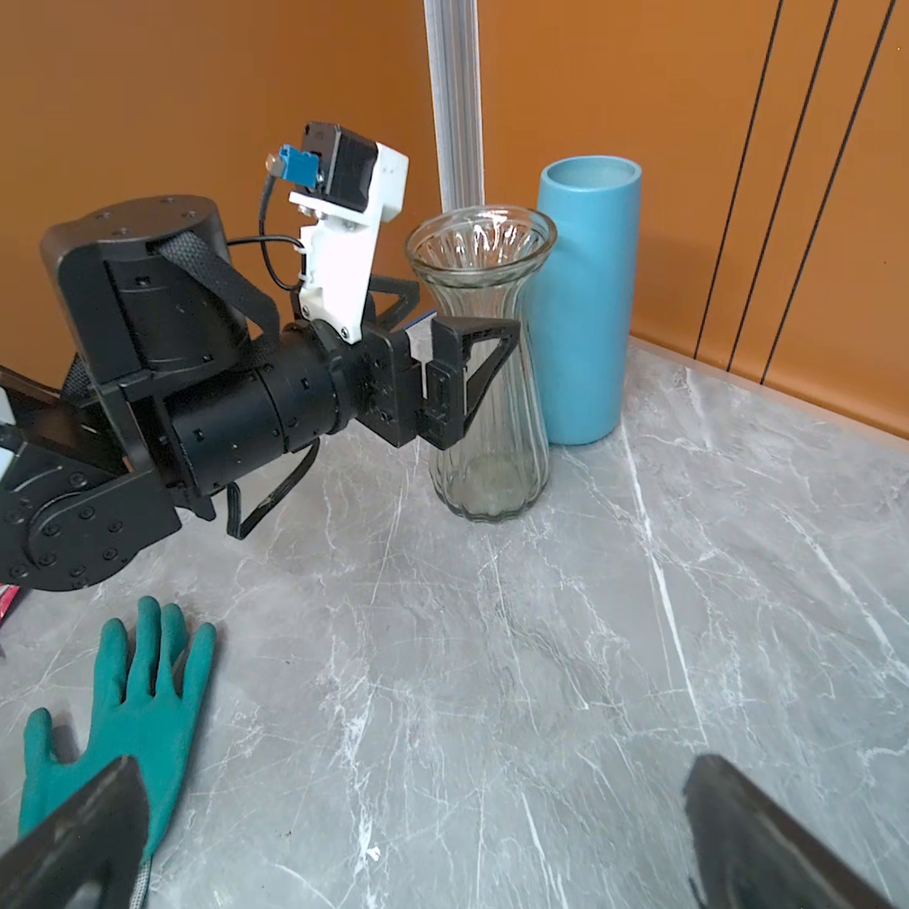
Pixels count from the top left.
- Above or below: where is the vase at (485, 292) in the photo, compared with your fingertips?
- above
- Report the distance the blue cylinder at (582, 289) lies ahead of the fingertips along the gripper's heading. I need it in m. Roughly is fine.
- 0.37 meters
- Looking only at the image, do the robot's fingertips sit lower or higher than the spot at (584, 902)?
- higher
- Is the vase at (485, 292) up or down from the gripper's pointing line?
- up
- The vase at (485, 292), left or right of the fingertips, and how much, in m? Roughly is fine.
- right: 0.05 meters
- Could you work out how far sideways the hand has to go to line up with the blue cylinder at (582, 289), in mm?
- right: 132 millimeters
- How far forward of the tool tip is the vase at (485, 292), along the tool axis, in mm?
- 288 millimeters
